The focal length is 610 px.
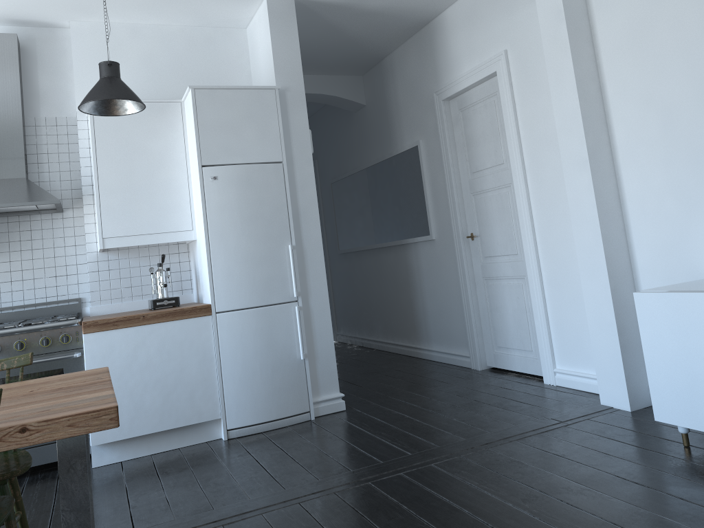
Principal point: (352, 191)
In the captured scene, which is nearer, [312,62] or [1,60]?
[1,60]

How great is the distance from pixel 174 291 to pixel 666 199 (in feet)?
11.2

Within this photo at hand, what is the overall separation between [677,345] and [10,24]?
4.82m

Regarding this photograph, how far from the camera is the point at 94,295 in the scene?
4377mm

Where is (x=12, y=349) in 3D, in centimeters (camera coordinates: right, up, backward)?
(-207, -96, -369)

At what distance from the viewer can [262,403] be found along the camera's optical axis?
4026mm

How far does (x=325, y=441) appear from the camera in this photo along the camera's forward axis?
11.9 feet

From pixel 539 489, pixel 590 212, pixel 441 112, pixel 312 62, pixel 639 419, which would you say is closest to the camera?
pixel 539 489

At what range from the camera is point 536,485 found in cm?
261

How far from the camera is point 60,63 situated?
15.3 feet

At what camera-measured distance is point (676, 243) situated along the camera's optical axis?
336cm

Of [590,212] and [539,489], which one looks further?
[590,212]

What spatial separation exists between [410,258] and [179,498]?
3.57 m

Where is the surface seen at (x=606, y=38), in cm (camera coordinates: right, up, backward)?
(156, 94, -371)

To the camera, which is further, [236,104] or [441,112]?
[441,112]

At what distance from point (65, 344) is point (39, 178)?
4.47 ft

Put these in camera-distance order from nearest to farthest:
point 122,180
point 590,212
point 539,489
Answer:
1. point 539,489
2. point 590,212
3. point 122,180

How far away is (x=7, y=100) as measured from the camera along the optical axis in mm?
4294

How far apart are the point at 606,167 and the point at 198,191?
2.66 meters

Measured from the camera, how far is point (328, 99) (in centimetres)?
681

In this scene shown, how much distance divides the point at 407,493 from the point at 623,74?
263cm

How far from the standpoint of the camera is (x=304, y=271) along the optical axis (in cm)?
438

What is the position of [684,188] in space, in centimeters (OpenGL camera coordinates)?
(181, 2, -329)
